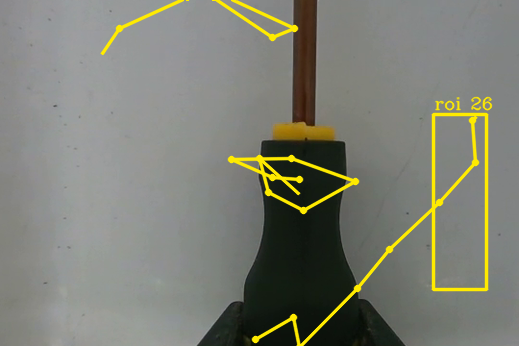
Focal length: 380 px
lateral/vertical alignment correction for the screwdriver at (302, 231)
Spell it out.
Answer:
right by zero millimetres, then up by thirty-two millimetres
